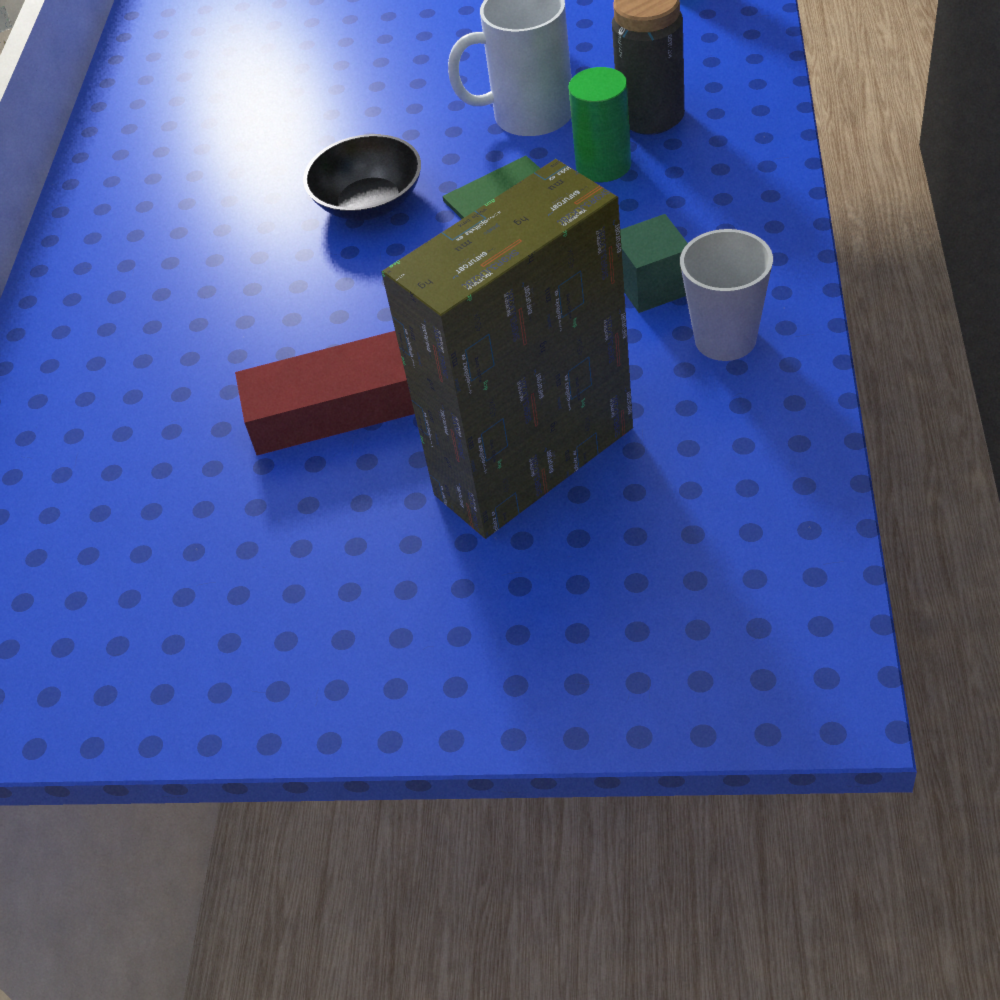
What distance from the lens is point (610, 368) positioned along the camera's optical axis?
101.4 centimetres

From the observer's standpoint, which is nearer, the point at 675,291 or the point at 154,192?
the point at 675,291

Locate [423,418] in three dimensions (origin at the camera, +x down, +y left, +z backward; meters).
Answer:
(-0.056, 0.052, -0.984)

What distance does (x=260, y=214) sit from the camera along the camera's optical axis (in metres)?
1.29

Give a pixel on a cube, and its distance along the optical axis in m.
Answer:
[652,263], 1.124 m

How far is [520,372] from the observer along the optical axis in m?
0.95

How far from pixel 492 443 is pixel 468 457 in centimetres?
2.0

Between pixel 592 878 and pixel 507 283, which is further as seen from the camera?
pixel 592 878

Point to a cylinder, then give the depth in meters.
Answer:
(600, 123), 1.218 meters

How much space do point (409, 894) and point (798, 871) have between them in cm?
45.4

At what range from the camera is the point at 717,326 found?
3.543 feet

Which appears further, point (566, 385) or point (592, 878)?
point (592, 878)

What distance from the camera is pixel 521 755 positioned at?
3.004ft

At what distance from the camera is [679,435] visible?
1.07m

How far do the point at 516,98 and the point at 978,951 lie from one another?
103.6 cm

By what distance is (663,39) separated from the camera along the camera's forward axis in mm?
1222

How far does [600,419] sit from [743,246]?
0.18 meters

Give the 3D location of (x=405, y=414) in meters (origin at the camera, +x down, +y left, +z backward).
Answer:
(-0.066, 0.073, -1.113)

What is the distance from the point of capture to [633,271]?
1130 mm
